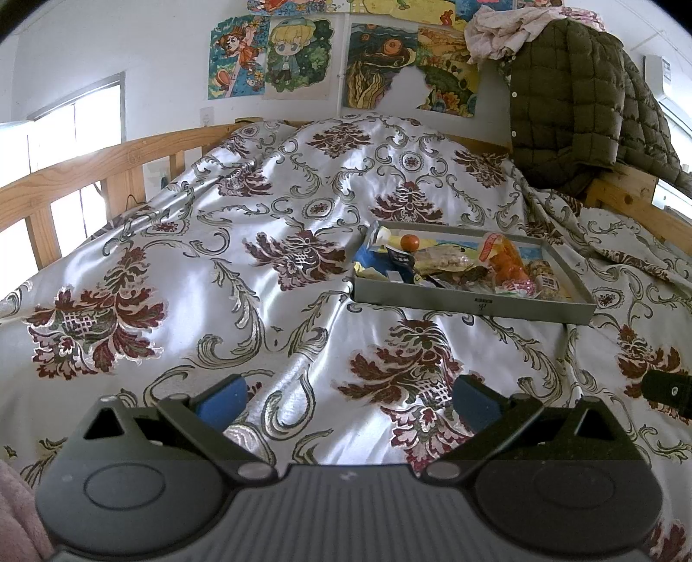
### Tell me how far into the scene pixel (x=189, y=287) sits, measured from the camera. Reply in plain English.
It's roughly 30.6 cm from the lens.

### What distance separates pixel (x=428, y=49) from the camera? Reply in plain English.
Its depth is about 93.9 cm.

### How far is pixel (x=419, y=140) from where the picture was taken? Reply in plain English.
Estimated at 79.6 cm.

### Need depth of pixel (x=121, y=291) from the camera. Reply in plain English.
About 27.7 cm.

